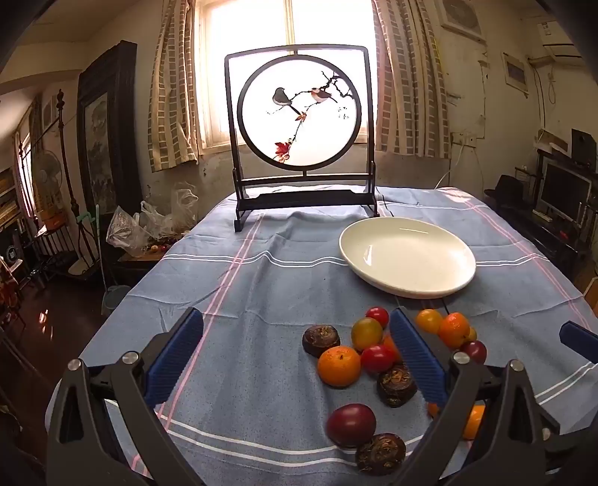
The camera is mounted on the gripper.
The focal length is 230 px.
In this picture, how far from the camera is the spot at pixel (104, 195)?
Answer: About 118.1 centimetres.
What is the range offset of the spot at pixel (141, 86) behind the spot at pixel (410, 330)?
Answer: About 92.1 centimetres.
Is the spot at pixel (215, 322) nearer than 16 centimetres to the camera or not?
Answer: No.
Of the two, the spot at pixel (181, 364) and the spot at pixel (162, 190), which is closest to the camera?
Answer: The spot at pixel (181, 364).
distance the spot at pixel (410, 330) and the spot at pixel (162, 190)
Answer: About 164.4 centimetres.
